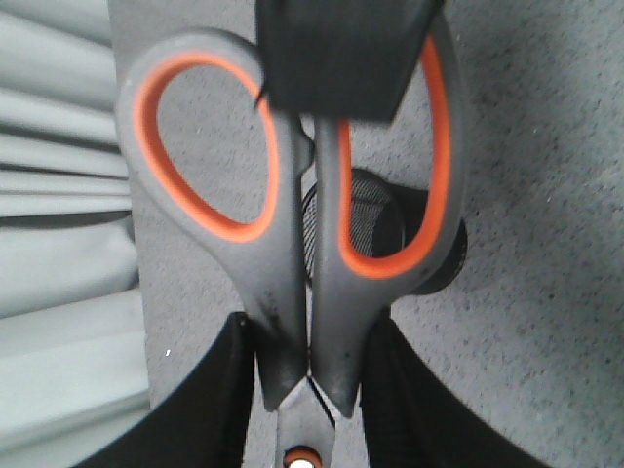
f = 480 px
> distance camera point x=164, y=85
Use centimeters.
The depth is 10.1 centimetres.
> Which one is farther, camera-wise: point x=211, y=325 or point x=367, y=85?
Point x=211, y=325.
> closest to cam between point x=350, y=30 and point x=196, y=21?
Going with point x=350, y=30.
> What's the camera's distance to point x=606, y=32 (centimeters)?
30.6 centimetres from the camera.
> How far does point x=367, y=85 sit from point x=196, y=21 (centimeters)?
Straight line: 58.3 centimetres.
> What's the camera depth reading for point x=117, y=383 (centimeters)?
I'd estimate 57.3 centimetres.
